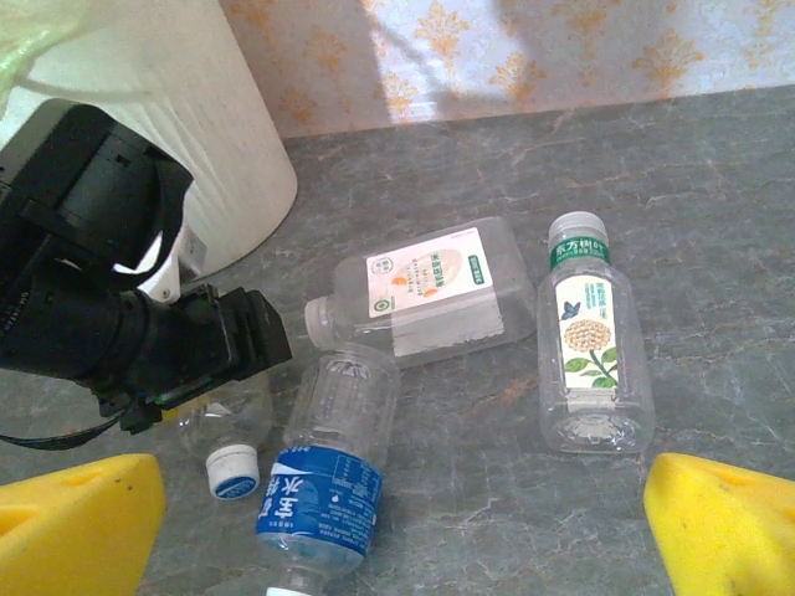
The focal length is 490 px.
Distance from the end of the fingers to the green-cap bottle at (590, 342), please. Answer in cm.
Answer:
19.9 cm
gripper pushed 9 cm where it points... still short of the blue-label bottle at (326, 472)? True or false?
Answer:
True
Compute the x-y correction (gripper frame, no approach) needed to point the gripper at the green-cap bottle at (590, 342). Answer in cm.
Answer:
10.2 cm to the right, 6.7 cm down
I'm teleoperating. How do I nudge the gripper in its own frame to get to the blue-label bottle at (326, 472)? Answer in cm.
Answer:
4.1 cm to the left, 12.6 cm down, 12.2 cm forward
